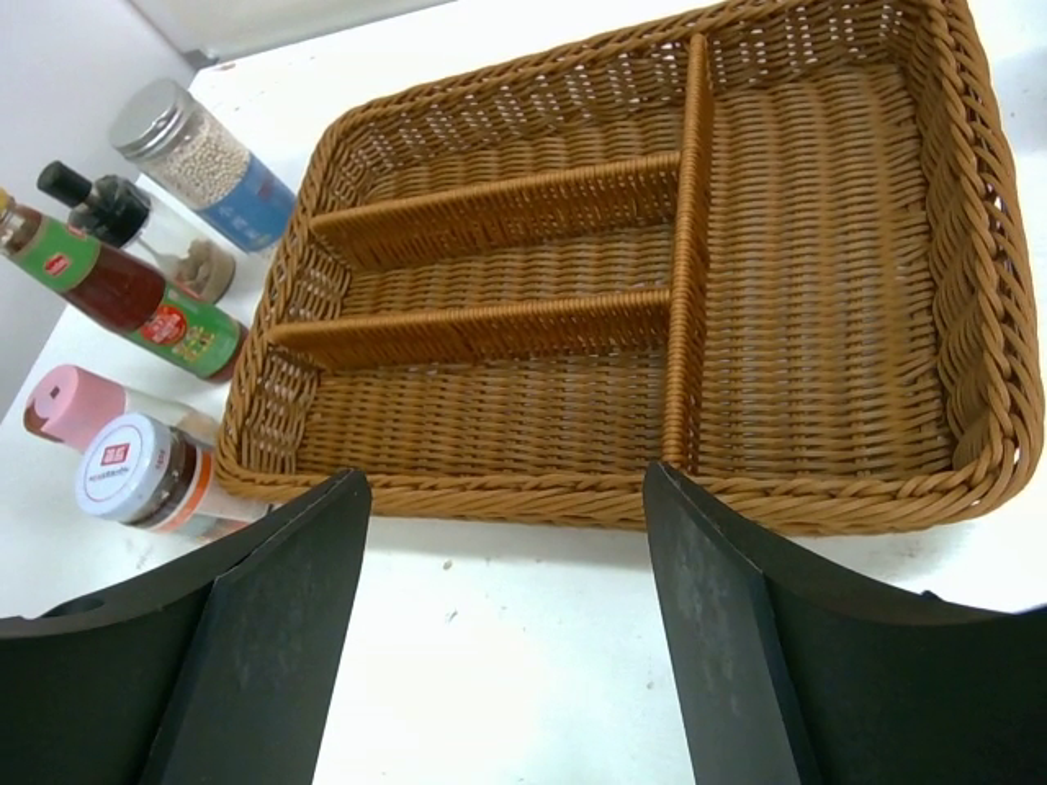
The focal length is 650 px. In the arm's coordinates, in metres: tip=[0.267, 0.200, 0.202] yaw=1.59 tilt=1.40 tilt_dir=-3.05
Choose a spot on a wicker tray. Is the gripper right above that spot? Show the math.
Wicker tray: pixel (714, 241)
Spot straight below the gripper: (678, 614)
Offset right in the picture: about 0.048 m
Offset up in the picture: about 0.193 m
Picture right, in the arm's axes = (cos(yaw), sin(yaw)) = (cos(1.59), sin(1.59)) = (-0.019, 1.000)
Picture up, in the arm's axes = (-sin(yaw), cos(yaw)) = (-1.000, -0.019)
Move = offset right * picture right + offset up * picture up = 0.048 * (-0.019, 1.000) + 0.193 * (-1.000, -0.019) = (-0.194, 0.044) m
New position = tip + move = (0.267, 0.200) + (-0.194, 0.044) = (0.073, 0.244) m
Distance to move = sqrt((-0.194)^2 + 0.044^2) = 0.199 m
Lined up (within 0.02 m)? 0.199 >= 0.02, so no
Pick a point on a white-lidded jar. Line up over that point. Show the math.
White-lidded jar: pixel (143, 475)
Spot straight below the gripper: (678, 614)
Offset right in the picture: about -0.258 m
Offset up in the picture: about 0.079 m
Picture right, in the arm's axes = (cos(yaw), sin(yaw)) = (cos(1.59), sin(1.59)) = (-0.019, 1.000)
Picture up, in the arm's axes = (-sin(yaw), cos(yaw)) = (-1.000, -0.019)
Move = offset right * picture right + offset up * picture up = -0.258 * (-0.019, 1.000) + 0.079 * (-1.000, -0.019) = (-0.074, -0.260) m
New position = tip + move = (0.267, 0.200) + (-0.074, -0.260) = (0.193, -0.060) m
Distance to move = sqrt((-0.074)^2 + (-0.260)^2) = 0.270 m
Lined up before the move (within 0.02 m)? 0.270 >= 0.02, so no
